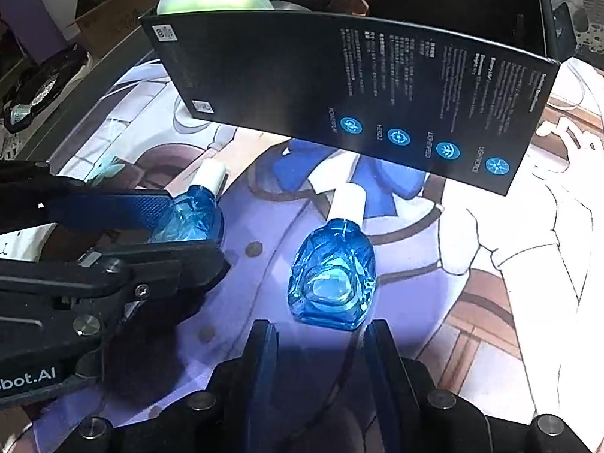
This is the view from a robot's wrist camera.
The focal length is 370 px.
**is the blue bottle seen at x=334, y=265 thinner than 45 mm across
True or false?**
True

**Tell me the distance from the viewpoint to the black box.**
111 mm

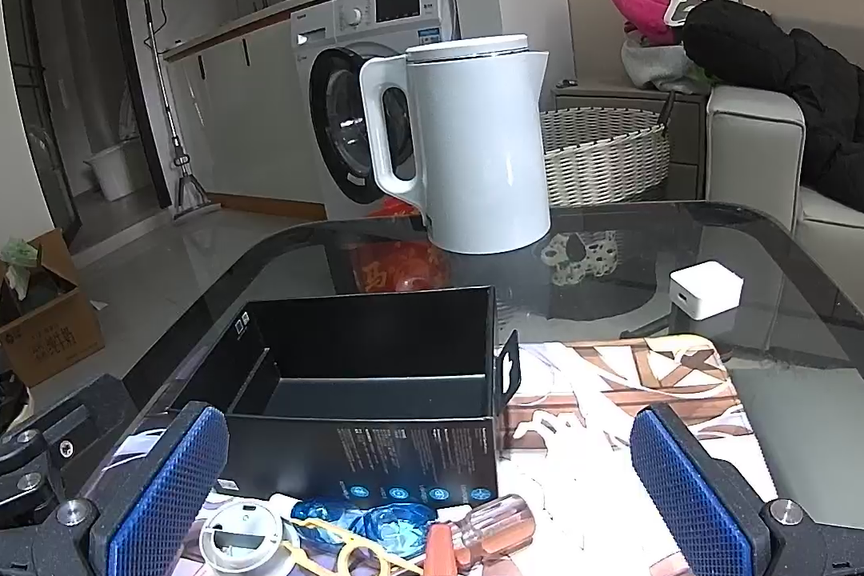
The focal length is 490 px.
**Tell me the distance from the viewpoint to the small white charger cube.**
357 mm

